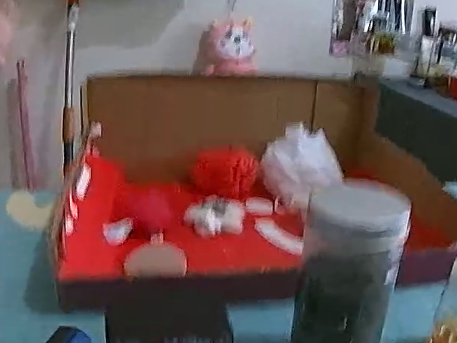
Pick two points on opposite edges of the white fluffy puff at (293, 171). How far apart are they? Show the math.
Physical size ≈ 9.3 cm
Endpoints: (270, 193), (327, 141)
Size in pixels = √((327 − 270)² + (193 − 141)²) = 77 px
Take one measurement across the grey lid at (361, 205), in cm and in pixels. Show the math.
Physical size ≈ 5.5 cm
Endpoints: (311, 197), (409, 214)
Size in pixels = √((409 − 311)² + (214 − 197)²) = 99 px
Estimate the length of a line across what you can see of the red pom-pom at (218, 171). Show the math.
Physical size ≈ 8.2 cm
Endpoints: (191, 168), (258, 176)
Size in pixels = √((258 − 191)² + (176 − 168)²) = 67 px
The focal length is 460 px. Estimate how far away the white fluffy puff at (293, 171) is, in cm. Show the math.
Distance from the camera = focal length × physical size ÷ size in pixels = 460 × 9.3 ÷ 77 = 55.6 cm
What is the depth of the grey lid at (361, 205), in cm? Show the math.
Distance from the camera = focal length × physical size ÷ size in pixels = 460 × 5.5 ÷ 99 = 25.6 cm
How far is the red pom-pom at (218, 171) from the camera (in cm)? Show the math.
Distance from the camera = focal length × physical size ÷ size in pixels = 460 × 8.2 ÷ 67 = 56.3 cm
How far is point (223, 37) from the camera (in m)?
1.297
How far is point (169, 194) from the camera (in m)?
0.540
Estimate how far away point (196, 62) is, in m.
1.381
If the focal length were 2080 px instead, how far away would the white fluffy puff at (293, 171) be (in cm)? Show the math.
Distance from the camera = focal length × physical size ÷ size in pixels = 2080 × 9.3 ÷ 77 = 251.2 cm
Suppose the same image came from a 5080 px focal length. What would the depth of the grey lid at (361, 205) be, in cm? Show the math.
Distance from the camera = focal length × physical size ÷ size in pixels = 5080 × 5.5 ÷ 99 = 282.2 cm
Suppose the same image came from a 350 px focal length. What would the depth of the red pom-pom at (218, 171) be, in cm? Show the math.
Distance from the camera = focal length × physical size ÷ size in pixels = 350 × 8.2 ÷ 67 = 42.8 cm
